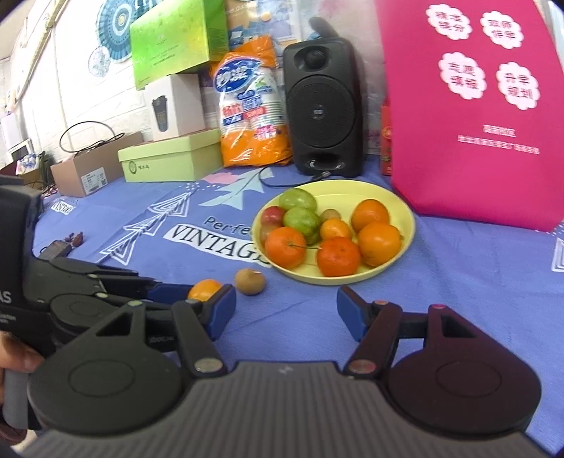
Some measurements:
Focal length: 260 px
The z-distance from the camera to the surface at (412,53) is 26 cm.
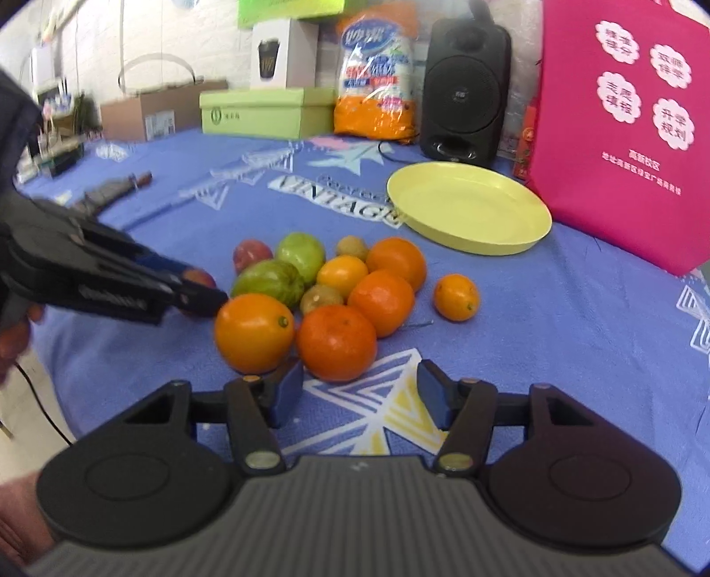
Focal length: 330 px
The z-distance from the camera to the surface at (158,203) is 34 cm.
